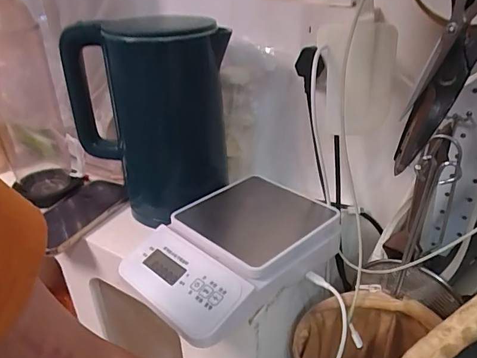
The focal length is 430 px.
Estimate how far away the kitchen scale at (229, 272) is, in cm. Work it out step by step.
Opposite edges: (162, 319), (323, 203)
Actual span ≈ 22.8 cm
Span in pixels = sqrt((323 - 162)^2 + (319 - 203)^2) = 198 px
Distance from the camera = focal length * actual span / span in pixels = 430 * 22.8 / 198 = 49.5 cm
